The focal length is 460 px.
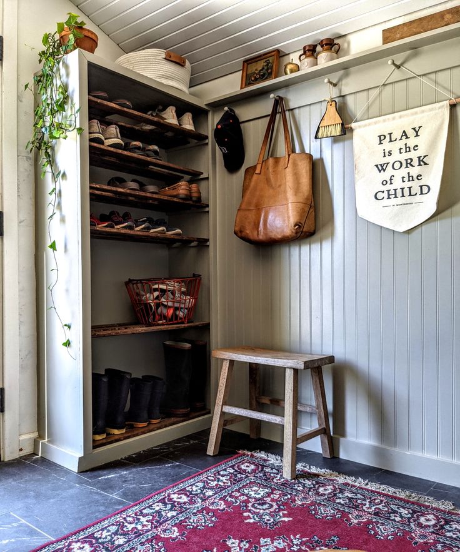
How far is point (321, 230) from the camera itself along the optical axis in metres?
2.55

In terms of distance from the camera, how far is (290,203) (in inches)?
97.6

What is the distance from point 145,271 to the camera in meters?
3.11

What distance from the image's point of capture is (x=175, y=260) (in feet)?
10.5

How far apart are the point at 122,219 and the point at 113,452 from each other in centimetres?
125

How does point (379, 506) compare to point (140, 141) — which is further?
point (140, 141)

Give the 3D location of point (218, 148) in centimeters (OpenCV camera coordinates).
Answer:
(-7, -83, 300)

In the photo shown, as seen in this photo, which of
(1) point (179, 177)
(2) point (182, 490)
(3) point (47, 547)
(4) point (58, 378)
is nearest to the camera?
(3) point (47, 547)

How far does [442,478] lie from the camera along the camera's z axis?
6.95 feet

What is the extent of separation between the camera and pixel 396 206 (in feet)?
7.37

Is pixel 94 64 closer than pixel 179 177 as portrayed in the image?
Yes

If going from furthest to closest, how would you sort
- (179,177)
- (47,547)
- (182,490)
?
(179,177) → (182,490) → (47,547)

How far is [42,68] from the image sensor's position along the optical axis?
8.38 feet

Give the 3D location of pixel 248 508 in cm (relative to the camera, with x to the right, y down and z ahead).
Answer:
(7, 93, 186)

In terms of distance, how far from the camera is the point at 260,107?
9.16ft

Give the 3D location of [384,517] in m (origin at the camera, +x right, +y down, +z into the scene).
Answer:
(0.59, 0.93, 1.79)

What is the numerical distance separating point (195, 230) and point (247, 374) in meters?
1.00

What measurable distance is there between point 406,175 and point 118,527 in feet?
6.42

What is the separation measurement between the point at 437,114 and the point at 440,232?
0.54m

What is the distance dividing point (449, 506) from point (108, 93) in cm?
271

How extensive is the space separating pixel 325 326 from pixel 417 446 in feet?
2.40

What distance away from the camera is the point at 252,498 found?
1.94m

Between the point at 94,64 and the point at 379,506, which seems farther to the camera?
the point at 94,64
